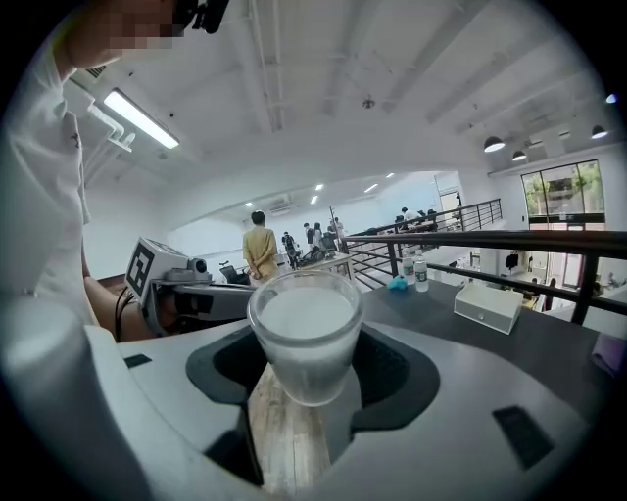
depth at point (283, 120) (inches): 91.1
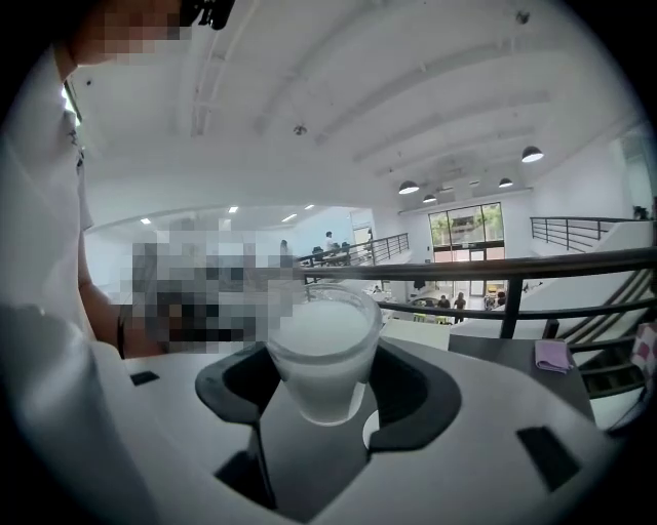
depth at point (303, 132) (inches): 76.7
